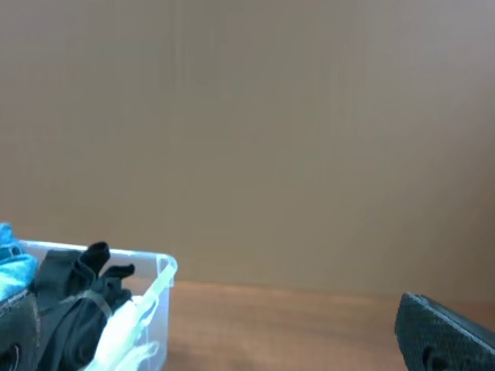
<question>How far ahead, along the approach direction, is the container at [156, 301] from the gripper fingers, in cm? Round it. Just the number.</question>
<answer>25</answer>
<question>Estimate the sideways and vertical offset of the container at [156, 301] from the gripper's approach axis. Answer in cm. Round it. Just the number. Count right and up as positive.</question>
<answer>(-8, -23)</answer>
